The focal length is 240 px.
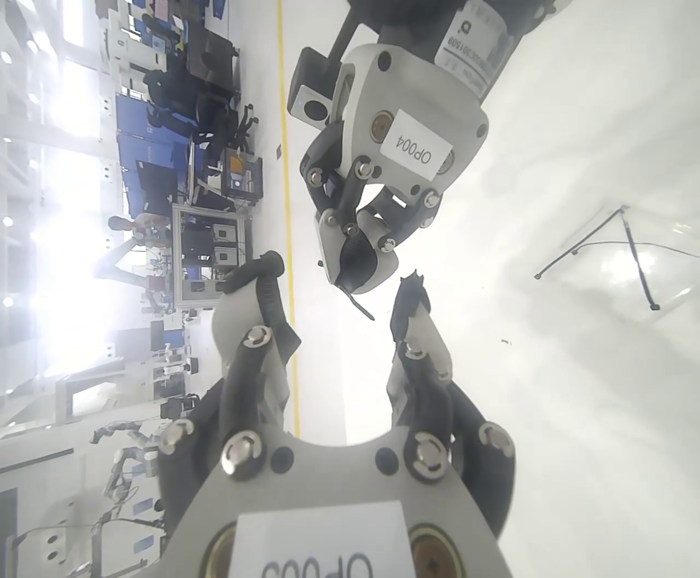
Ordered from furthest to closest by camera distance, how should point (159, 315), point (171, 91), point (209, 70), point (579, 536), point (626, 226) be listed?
point (159, 315), point (209, 70), point (171, 91), point (579, 536), point (626, 226)

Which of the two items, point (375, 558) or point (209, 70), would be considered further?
point (209, 70)

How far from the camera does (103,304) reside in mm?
4294

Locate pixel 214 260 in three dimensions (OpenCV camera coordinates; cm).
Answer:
(-158.5, -34.1, 315.2)

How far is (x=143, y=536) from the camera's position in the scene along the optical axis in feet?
10.974

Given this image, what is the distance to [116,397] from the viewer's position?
13.454 feet

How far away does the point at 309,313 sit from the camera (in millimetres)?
2131

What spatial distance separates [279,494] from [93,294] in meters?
5.917

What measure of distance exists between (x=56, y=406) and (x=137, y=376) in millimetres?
979

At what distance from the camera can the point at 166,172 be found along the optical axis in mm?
2601

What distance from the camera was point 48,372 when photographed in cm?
388.2

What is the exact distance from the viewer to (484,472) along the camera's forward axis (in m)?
0.068

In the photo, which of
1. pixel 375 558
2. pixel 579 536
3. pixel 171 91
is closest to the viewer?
pixel 375 558

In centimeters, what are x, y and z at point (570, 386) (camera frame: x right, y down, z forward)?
(26.2, 11.1, 27.4)

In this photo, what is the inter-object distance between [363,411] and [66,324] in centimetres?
574.2

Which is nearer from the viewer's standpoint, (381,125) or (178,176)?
(381,125)

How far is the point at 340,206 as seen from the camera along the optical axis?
0.148 metres

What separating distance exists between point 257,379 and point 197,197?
11.587 ft

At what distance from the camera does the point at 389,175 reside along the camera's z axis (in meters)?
0.136

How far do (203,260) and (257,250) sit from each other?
2.261 ft

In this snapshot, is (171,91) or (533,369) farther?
(171,91)

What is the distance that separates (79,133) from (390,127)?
6.233 m

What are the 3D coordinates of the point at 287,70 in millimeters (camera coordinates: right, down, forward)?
(-472, -2071, 2335)
